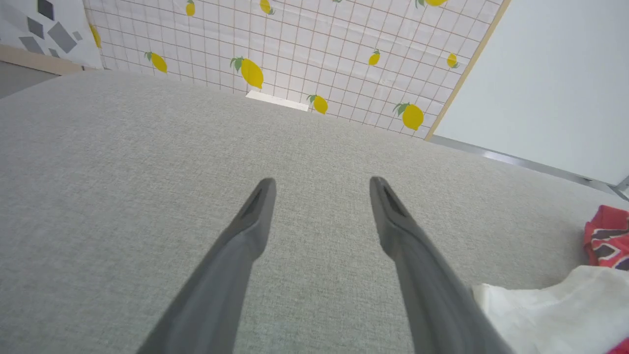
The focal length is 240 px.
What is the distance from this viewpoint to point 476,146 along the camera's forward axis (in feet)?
3.67

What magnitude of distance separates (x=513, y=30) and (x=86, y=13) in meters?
1.48

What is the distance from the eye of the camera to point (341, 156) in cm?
28.2

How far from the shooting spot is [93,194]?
0.572ft

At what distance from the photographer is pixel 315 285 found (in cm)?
15.9

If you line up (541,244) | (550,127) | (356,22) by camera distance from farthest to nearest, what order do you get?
(550,127), (356,22), (541,244)

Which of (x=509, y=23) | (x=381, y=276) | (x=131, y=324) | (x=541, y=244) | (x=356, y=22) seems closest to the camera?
(x=131, y=324)

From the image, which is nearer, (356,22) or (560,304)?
(560,304)

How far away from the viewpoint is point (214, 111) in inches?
12.03

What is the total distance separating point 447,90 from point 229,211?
85.5cm

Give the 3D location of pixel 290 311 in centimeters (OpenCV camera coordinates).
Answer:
(-1.4, 8.7, 14.4)

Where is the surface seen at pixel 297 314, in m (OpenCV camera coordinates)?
(-0.010, 0.088, 0.144)

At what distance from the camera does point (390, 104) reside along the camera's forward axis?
2.805ft

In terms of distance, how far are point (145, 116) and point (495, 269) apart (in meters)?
0.38

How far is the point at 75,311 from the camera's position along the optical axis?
0.12 metres

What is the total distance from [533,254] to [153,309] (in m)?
0.32

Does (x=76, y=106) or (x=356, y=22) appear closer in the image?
(x=76, y=106)

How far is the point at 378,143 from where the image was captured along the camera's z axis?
0.33 meters

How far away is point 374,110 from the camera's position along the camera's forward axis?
34.51 inches

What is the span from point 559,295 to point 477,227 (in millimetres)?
81

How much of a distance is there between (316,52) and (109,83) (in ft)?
1.98

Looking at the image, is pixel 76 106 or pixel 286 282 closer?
pixel 286 282

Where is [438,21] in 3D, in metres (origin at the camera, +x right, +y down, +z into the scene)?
(0.364, -0.429, 0.685)
